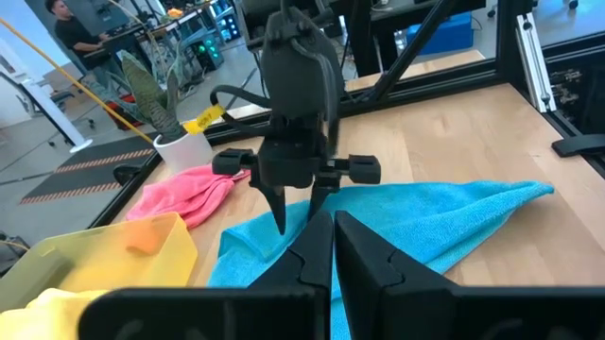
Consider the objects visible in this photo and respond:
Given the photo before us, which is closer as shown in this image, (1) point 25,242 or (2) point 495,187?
(2) point 495,187

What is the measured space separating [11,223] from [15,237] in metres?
0.35

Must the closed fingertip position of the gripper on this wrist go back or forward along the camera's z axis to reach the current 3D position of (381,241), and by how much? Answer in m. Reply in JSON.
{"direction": "back", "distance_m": 0.030}

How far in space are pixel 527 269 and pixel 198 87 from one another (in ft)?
13.42

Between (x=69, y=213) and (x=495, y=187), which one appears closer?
(x=495, y=187)

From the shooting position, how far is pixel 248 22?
280 millimetres

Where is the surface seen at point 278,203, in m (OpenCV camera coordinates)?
(-0.030, 0.034, 0.344)

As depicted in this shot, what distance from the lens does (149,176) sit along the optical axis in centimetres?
66.1

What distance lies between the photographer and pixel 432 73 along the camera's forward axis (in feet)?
1.91

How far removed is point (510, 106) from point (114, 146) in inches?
153.42

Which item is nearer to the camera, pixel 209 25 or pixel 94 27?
pixel 94 27

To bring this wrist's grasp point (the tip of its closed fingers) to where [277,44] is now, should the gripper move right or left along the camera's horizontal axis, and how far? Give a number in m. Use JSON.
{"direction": "left", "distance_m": 0.030}

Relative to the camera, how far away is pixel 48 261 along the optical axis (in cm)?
46.1

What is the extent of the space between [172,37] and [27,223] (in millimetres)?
2516

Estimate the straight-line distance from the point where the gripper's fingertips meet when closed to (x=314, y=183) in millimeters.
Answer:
218

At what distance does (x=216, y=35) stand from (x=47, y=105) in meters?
2.23

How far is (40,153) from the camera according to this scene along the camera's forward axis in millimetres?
3771

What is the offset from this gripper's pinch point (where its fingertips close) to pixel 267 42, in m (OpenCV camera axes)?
(-0.037, -0.115, 0.115)

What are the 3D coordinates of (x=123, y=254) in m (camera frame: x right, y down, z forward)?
(-0.272, 0.123, 0.455)

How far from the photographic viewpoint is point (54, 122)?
3.58 meters

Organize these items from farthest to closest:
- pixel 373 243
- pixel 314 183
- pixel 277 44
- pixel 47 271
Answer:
1. pixel 47 271
2. pixel 314 183
3. pixel 277 44
4. pixel 373 243

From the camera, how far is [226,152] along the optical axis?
0.34m

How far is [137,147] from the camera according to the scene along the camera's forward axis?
10.550ft

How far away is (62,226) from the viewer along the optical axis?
2383 mm

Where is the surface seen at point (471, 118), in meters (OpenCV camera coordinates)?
(0.258, -0.084, 0.472)

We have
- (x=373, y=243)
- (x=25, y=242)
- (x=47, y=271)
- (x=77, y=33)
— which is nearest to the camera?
(x=373, y=243)

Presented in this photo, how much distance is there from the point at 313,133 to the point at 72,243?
430 mm
